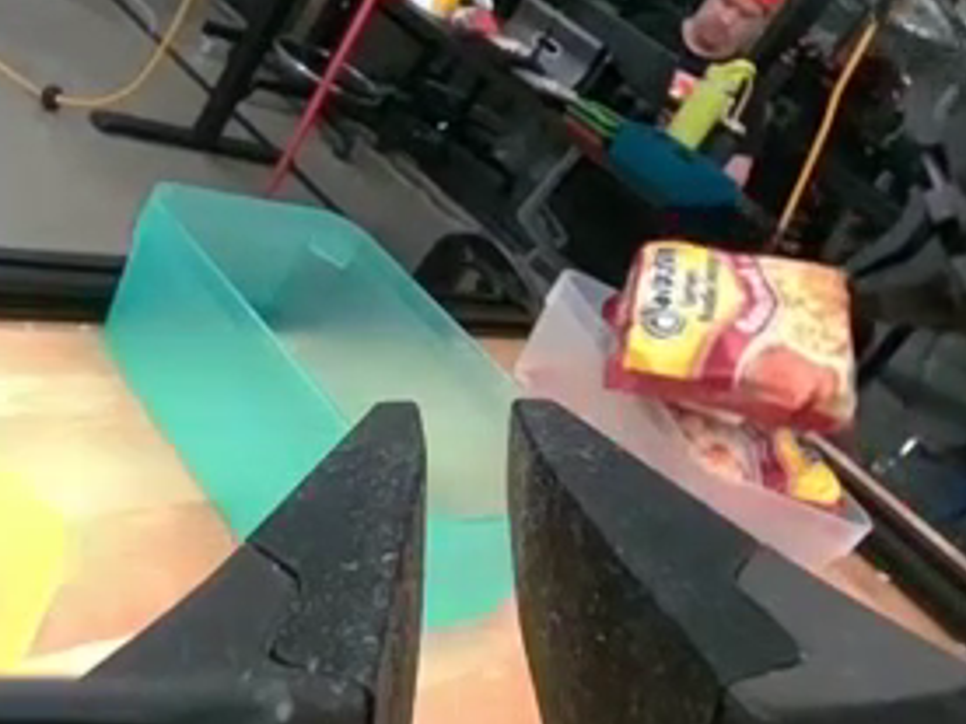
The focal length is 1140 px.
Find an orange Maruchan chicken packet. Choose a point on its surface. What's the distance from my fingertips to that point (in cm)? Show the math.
Where the fingertips would meet: at (458, 443), depth ~ 11.0 cm
Orange Maruchan chicken packet: at (736, 344), depth ~ 53.6 cm
Ahead = object depth - fingertip depth = 53.6 - 11.0 = 42.6 cm
Right of the fingertips ~ 17.1 cm
Down from the fingertips ~ 2.8 cm
Total distance = sqrt(ahead**2 + right**2 + down**2) = sqrt(42.6**2 + 17.1**2 + 2.8**2) = 46.0 cm
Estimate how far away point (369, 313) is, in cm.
50.4
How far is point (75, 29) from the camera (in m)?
3.127
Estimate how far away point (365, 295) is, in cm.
50.6
